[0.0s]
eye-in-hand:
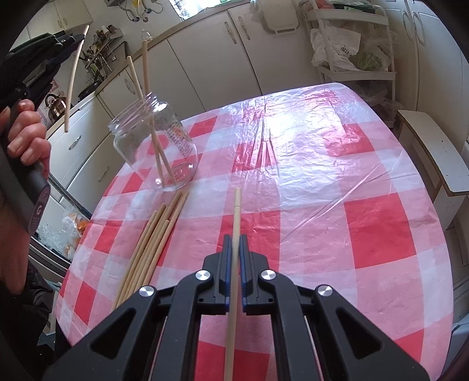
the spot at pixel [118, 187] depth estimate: 30.5 cm
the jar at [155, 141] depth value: 17.6 cm
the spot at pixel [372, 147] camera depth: 14.8 cm
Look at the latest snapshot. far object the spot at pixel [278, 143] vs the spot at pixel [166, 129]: the spot at pixel [278, 143]
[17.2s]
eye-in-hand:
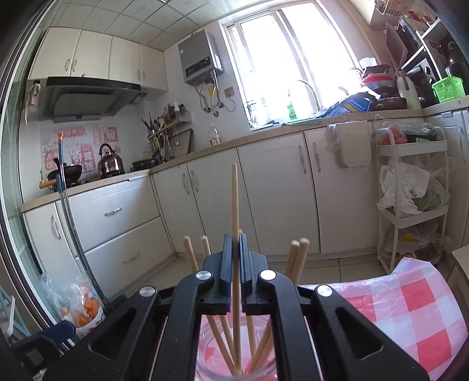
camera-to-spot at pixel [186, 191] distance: 118.6 cm
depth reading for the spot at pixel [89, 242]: 77.7 cm
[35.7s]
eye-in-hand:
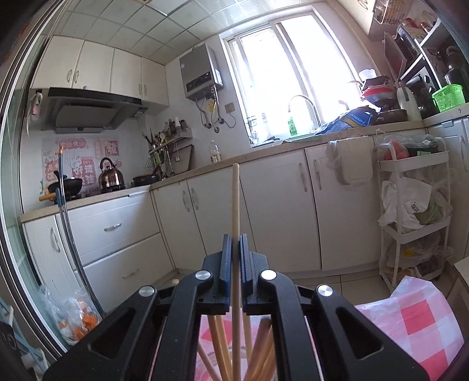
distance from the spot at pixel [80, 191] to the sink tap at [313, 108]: 203.0 cm
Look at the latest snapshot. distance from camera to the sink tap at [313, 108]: 114.6 cm
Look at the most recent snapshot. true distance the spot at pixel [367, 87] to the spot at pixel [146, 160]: 213.7 cm
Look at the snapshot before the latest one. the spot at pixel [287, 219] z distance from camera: 94.9 cm
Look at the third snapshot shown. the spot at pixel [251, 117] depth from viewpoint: 149.6 cm
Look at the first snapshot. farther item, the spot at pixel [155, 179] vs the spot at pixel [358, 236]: the spot at pixel [155, 179]
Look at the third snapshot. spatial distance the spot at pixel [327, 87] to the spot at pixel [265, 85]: 56.8 cm
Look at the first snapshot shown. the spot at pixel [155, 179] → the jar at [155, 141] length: 5.5 cm
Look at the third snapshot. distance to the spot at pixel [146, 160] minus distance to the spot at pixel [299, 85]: 48.5 cm
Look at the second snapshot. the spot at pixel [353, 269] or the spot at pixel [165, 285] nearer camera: the spot at pixel [353, 269]
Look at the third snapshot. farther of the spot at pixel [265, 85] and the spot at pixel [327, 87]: the spot at pixel [265, 85]
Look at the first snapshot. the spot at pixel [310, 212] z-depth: 13.8 cm
